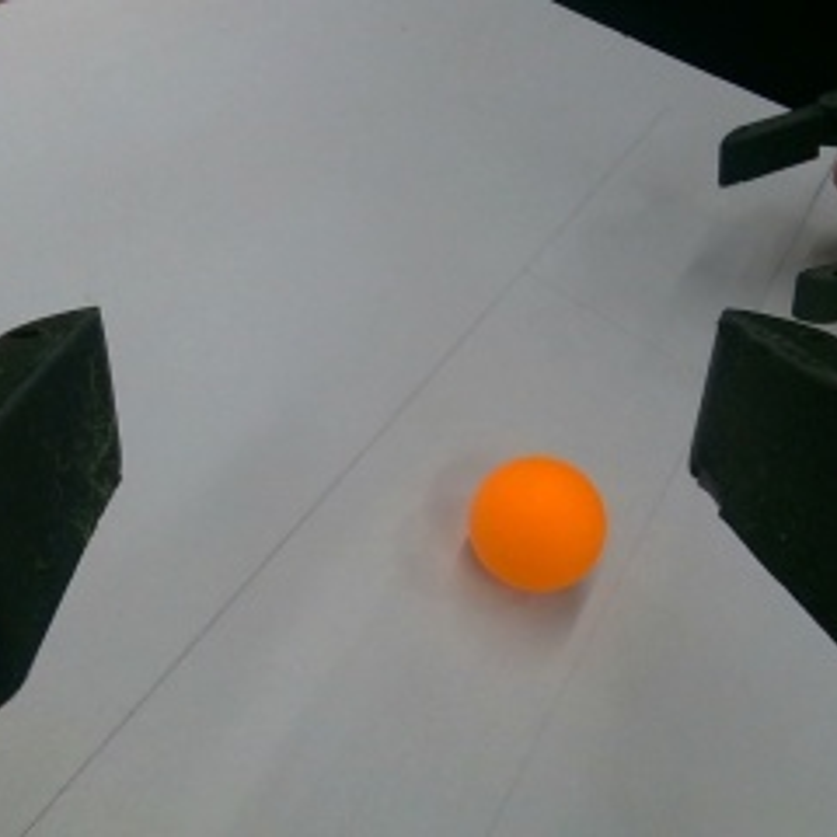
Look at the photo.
In the real world, how wide is the ball at (535, 524), in m? Answer in JSON. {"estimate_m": 0.039}
From the camera, how far is the ball at (535, 524), in m? Answer in JSON. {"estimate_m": 0.211}
